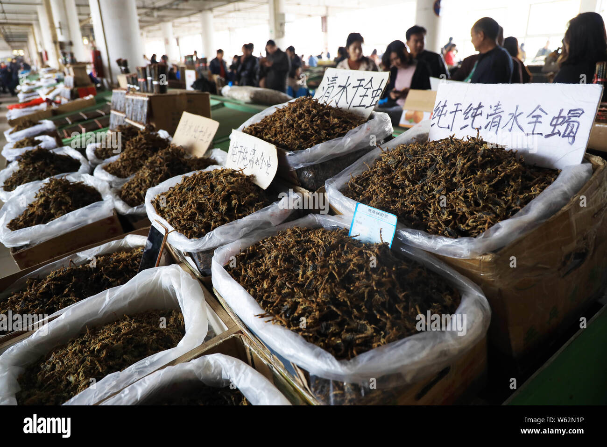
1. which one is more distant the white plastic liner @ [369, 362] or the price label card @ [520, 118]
the price label card
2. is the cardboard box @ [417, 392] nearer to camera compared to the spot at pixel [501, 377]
yes
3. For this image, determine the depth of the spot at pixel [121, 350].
103.9 centimeters
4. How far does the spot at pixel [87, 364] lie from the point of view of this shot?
99.4 centimeters
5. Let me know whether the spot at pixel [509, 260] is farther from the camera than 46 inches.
no
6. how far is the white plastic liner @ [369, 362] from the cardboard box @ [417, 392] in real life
13.7 centimeters
